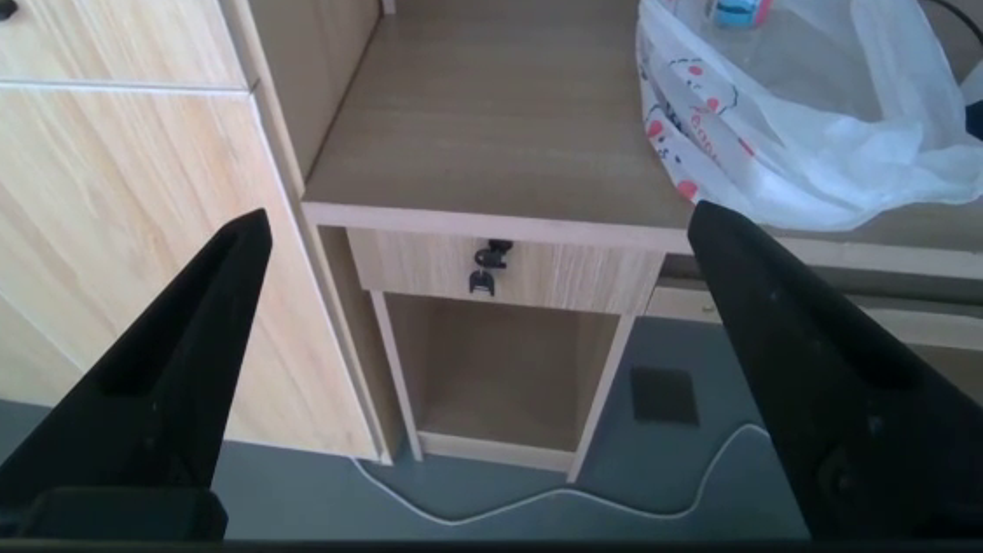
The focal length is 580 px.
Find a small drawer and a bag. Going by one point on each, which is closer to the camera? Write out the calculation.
Small drawer: at (557, 276), depth ~ 49.1 cm
Bag: at (802, 109), depth ~ 33.5 cm
Compare the depths: 33.5 < 49.1
Closer: bag
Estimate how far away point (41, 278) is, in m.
0.626
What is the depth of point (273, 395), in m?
0.756
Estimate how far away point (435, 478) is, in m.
0.920
